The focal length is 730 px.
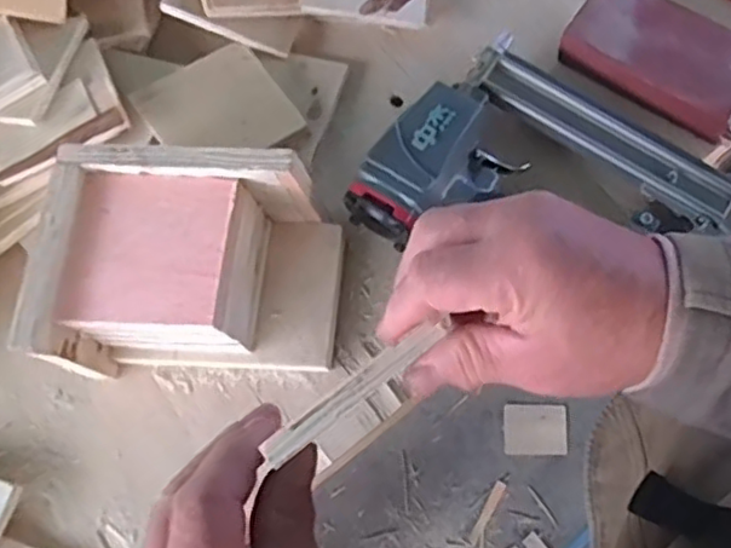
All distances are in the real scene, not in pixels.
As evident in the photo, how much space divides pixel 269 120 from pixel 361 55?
0.301 ft

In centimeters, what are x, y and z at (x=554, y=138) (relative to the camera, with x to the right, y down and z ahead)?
(13.5, -9.7, 50.2)

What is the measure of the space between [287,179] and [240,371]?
138mm

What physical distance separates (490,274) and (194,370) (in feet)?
0.98

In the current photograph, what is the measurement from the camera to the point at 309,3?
0.56 metres

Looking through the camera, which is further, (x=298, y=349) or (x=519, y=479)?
(x=519, y=479)

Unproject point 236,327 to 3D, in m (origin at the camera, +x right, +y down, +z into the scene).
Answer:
(-0.076, 0.033, 0.470)

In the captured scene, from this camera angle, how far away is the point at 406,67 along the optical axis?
0.57 meters

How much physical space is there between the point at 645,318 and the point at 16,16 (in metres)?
0.51

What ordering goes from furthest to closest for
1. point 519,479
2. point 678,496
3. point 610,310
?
point 519,479
point 678,496
point 610,310

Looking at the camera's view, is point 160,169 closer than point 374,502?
Yes

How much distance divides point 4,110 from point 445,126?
312 millimetres

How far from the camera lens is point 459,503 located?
105.6cm

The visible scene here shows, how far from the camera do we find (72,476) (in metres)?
0.51

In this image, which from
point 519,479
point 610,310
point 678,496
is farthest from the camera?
point 519,479

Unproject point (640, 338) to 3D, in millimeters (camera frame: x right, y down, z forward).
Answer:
(108, 25, 272)

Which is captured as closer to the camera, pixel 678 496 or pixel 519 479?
pixel 678 496

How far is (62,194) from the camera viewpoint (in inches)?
18.59

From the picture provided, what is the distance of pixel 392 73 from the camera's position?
22.35 inches

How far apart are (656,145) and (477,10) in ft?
0.63

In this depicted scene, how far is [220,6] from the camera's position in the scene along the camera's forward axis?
55.1cm

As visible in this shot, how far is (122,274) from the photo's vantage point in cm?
45.8

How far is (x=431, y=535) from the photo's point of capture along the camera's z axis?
41.43 inches
